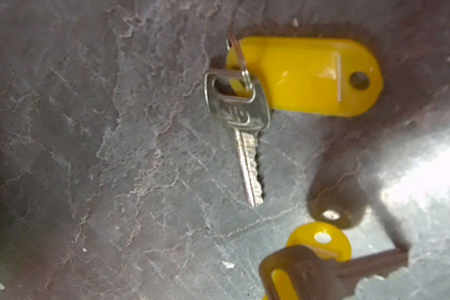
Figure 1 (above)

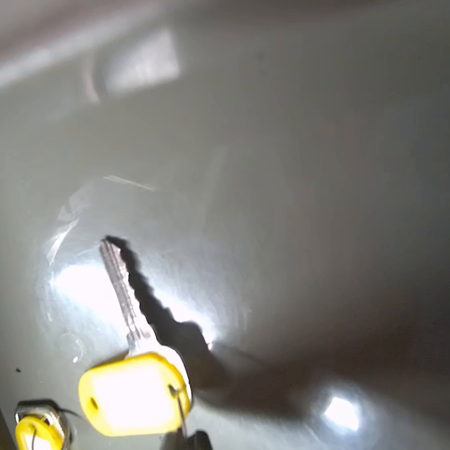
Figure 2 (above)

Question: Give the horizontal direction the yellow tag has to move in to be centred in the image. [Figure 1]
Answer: left

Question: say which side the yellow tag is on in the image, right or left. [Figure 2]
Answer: left

